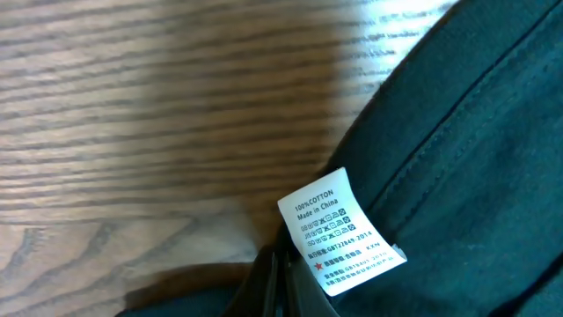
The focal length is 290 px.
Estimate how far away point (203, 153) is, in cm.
8.8
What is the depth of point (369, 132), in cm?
7.8
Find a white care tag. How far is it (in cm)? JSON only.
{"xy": [339, 232], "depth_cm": 8.5}
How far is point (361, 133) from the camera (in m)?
0.078
